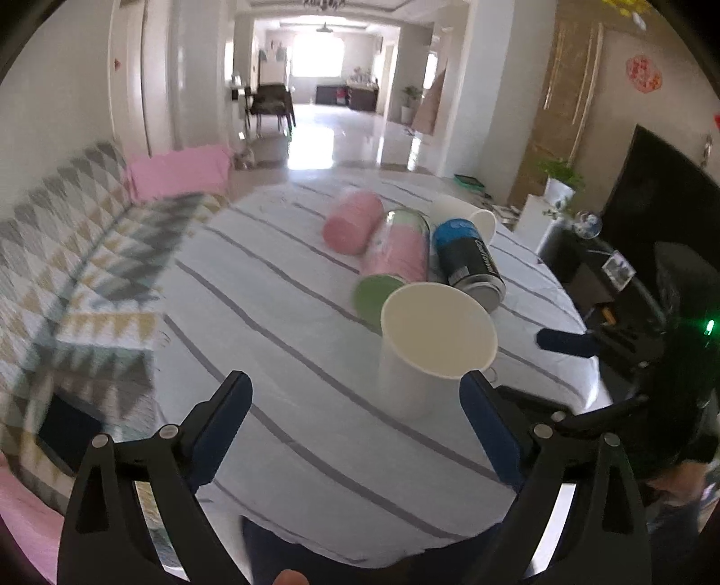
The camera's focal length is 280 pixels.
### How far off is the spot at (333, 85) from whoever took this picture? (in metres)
The spot at (333, 85) lies at roughly 4.11 m from the camera.

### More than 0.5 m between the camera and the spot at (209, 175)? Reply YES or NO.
YES

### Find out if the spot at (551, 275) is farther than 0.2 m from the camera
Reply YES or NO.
YES

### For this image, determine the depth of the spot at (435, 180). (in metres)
The z-distance from the camera to the spot at (435, 180) is 2.66 m.

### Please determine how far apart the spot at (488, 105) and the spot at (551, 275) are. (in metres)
The actual distance between the spot at (488, 105) and the spot at (551, 275) is close to 2.80 m.

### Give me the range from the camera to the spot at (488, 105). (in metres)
Measured from the camera, the spot at (488, 105) is 2.09 m away.

